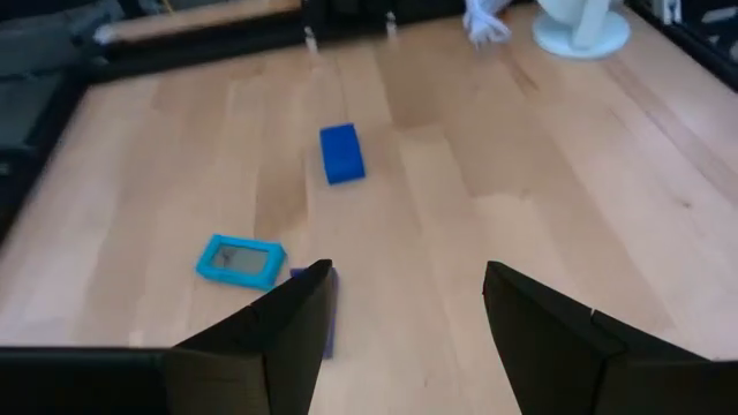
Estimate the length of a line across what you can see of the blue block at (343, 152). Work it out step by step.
Physical size ≈ 3.7 cm
Endpoints: (320, 158), (360, 149)
Size in pixels = √((360 - 320)² + (158 - 149)²) = 41 px
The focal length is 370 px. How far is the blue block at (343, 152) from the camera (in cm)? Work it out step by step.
Distance = focal length × physical size / size in pixels = 370 × 3.7 / 41 = 33.4 cm
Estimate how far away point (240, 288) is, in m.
0.291
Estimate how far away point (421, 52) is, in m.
0.460
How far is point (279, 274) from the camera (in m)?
0.294
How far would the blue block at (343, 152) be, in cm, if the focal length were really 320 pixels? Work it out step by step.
Distance = focal length × physical size / size in pixels = 320 × 3.7 / 41 = 28.9 cm
